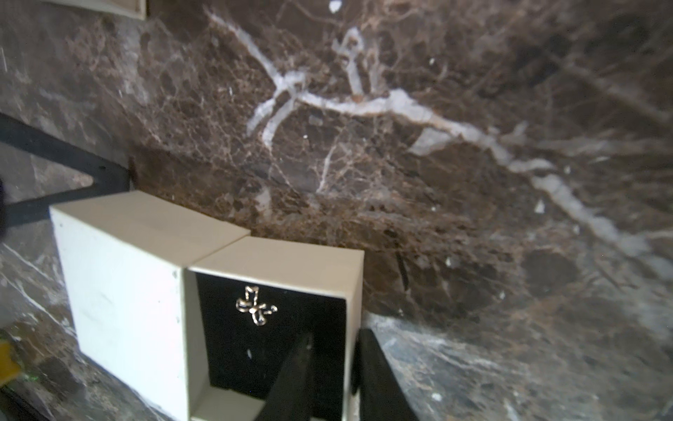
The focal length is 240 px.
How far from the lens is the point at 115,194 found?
0.13m

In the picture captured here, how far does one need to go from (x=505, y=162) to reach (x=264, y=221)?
0.329ft

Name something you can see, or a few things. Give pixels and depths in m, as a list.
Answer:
- drawer (280, 260): 0.092 m
- earring (256, 309): 0.100 m
- jewelry box (120, 284): 0.098 m

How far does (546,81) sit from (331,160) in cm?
7.3

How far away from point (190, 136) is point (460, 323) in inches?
5.75

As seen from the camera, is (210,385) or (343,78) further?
(210,385)

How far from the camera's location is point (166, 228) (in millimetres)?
104

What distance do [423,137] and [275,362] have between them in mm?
107

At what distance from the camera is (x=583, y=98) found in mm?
69

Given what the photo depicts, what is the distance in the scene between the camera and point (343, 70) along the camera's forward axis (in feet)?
0.29

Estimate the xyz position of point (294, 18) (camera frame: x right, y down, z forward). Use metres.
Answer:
(-0.015, -0.067, 0.088)

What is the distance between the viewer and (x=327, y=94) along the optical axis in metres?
0.09

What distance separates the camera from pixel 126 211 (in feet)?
0.37

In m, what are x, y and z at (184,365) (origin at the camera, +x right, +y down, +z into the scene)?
(-0.062, 0.059, 0.096)

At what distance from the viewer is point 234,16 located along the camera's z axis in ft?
0.31

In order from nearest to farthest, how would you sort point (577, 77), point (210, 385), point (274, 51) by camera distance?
point (577, 77)
point (274, 51)
point (210, 385)

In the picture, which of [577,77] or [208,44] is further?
[208,44]

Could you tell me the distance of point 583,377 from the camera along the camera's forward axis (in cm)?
8.7
